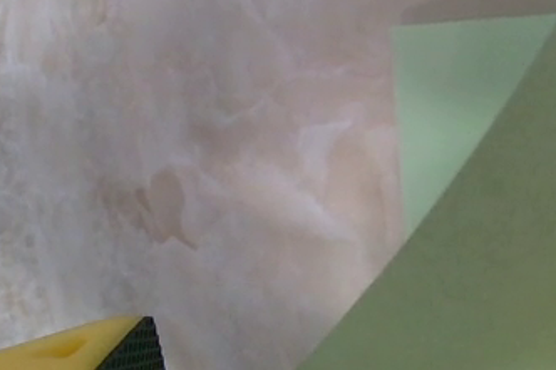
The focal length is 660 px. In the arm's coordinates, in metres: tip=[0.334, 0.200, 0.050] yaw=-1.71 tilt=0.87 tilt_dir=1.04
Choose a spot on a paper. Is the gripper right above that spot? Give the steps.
Paper: pixel (545, 226)
Going straight down, the gripper lands at: (540, 271)
Gap right in the picture ≈ 0.016 m
Gap up in the picture ≈ 0.018 m
Picture right, in the arm's axes = (cos(yaw), sin(yaw)) = (cos(-1.71), sin(-1.71)) = (-0.139, -0.990)
Picture up, in the arm's axes = (-sin(yaw), cos(yaw)) = (0.990, -0.139)
Move = gap right × picture right + gap up × picture up = 0.016 × (-0.139, -0.990) + 0.018 × (0.990, -0.139) = (0.016, -0.018) m
Goal = tip + move = (0.334, 0.200) + (0.016, -0.018) = (0.350, 0.182) m
Length of the move = √(0.016² + (-0.018)²) = 0.024 m
Lined up (within 0.02 m)? 0.024 ≥ 0.02, so no
